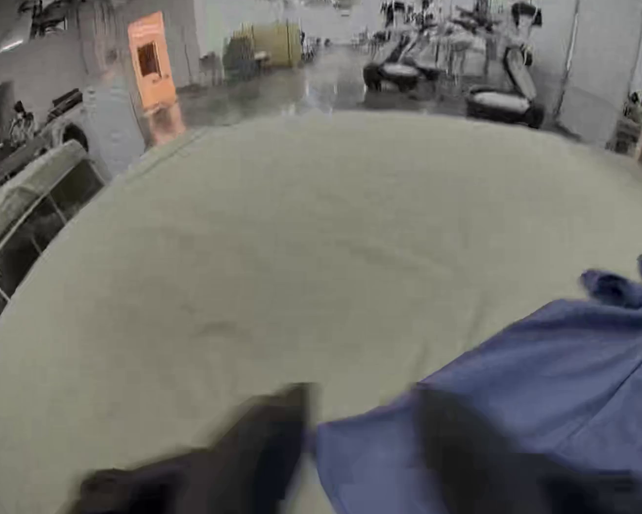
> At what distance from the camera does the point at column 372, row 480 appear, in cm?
Estimated at 12.6 cm.
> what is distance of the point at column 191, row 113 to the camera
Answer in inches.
The camera is 147.8 in from the point at column 191, row 113.
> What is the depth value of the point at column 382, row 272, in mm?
Estimated at 303 mm.
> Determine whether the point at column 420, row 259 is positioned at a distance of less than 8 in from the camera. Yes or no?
No
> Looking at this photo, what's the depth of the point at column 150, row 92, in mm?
That's 5279 mm.
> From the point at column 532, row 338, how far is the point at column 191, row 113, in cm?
Looks like 481.3 cm.
